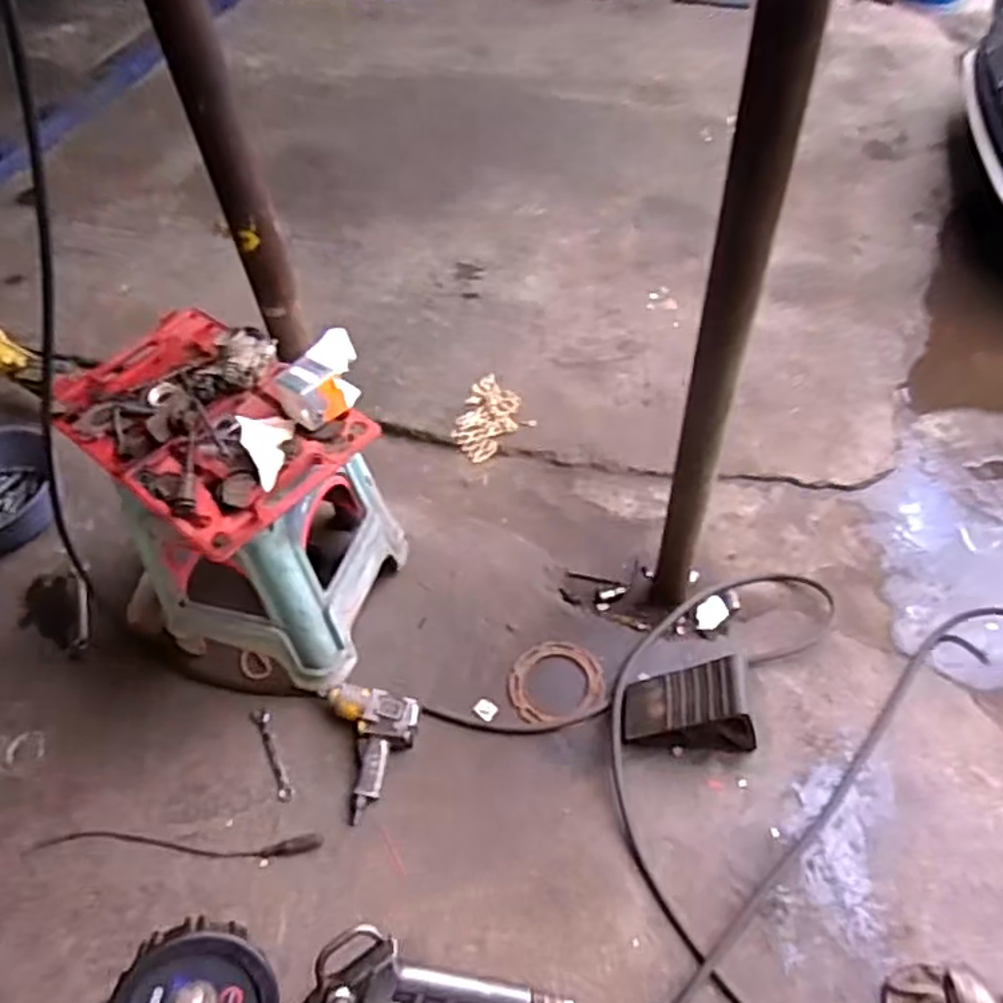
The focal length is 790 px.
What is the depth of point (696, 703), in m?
1.416
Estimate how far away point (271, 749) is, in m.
1.576
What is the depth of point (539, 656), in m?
1.607
